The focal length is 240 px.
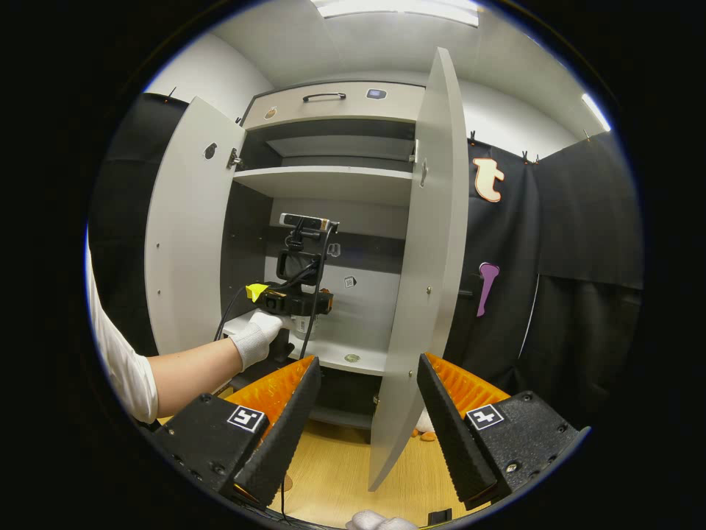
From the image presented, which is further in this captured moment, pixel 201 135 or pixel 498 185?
pixel 498 185

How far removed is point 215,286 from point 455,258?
2.010ft

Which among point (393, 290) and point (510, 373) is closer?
point (393, 290)

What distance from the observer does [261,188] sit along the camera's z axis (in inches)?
24.73

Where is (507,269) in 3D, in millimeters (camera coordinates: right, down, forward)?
(749, 22, 943)

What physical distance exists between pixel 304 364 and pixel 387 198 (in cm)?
55.6

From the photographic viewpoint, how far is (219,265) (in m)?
0.564

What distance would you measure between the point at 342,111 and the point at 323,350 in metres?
0.666

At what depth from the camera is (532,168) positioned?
0.939 meters

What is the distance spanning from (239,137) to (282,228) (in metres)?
0.394

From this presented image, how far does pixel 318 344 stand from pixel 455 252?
53.7 cm

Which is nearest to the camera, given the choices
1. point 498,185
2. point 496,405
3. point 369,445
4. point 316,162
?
point 496,405

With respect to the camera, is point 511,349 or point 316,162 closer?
point 316,162

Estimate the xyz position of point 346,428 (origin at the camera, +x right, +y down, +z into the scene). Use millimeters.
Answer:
(-31, 593, 565)

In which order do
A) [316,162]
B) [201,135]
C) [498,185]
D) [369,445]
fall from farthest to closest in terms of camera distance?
[498,185], [316,162], [369,445], [201,135]

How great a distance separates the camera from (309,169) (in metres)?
0.447

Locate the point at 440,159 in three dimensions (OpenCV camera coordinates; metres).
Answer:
(0.086, -0.122, 0.199)

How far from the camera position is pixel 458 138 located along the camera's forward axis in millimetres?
155

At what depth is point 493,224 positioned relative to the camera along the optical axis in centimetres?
92.4

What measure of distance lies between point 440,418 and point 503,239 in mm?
1112

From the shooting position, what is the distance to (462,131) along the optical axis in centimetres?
15.5

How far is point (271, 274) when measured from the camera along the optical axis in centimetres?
80.4

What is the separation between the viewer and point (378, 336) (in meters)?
0.695
